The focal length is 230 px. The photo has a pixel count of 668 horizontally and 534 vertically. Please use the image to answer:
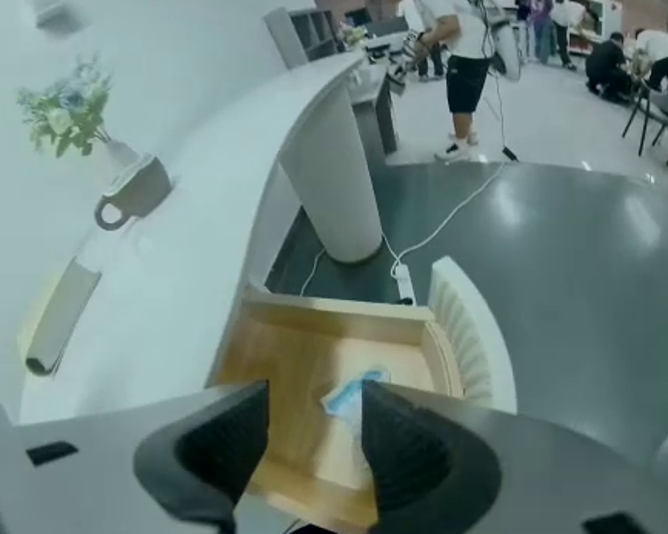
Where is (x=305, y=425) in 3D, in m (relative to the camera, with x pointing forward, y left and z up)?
(0.280, 0.036, -0.218)

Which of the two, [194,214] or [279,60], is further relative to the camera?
[279,60]

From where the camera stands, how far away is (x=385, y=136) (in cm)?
173.9

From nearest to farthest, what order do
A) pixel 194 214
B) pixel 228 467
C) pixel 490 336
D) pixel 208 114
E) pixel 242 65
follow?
pixel 228 467
pixel 490 336
pixel 194 214
pixel 208 114
pixel 242 65

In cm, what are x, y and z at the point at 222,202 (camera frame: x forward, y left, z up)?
(21.7, 11.3, 6.7)

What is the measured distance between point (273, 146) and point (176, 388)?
0.27m

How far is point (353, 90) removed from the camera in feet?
4.21

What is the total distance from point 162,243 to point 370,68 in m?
2.13

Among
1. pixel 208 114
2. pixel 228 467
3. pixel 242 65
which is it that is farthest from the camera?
pixel 242 65

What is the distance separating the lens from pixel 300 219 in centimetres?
129.8

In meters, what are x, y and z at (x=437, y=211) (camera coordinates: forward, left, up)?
(1.100, -0.516, 0.274)

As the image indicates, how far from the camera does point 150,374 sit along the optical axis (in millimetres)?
121

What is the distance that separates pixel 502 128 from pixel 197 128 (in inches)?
90.58

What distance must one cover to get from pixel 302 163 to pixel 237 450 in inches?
29.13

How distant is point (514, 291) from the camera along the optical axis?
2.516ft

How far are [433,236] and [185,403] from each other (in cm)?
110.6

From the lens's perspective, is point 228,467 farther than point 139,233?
No

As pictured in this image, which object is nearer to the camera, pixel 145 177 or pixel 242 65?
pixel 145 177

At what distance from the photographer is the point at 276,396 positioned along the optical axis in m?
0.31

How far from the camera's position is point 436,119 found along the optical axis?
197.4 centimetres

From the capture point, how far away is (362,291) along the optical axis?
3.231ft

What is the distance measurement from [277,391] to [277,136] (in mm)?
361

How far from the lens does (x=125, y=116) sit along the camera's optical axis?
1.408 feet
